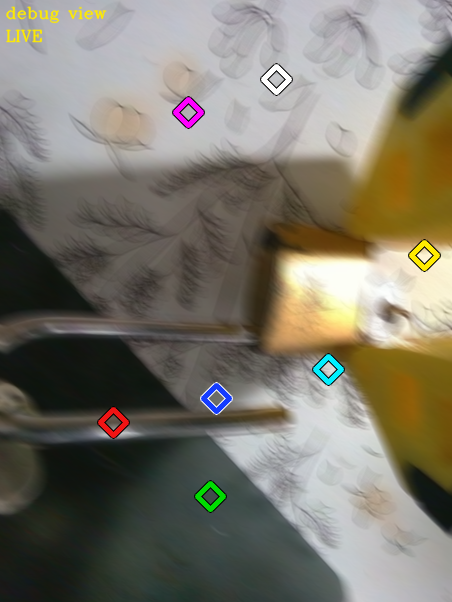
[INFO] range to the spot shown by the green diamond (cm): 9
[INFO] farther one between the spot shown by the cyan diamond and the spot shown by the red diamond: spot shown by the cyan diamond
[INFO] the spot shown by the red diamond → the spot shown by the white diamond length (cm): 9
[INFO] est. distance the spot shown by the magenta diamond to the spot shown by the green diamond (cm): 10
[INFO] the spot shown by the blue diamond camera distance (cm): 11
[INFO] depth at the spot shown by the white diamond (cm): 9
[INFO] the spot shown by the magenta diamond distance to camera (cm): 9
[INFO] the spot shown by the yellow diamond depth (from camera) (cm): 10
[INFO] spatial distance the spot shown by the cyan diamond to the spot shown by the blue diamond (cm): 3
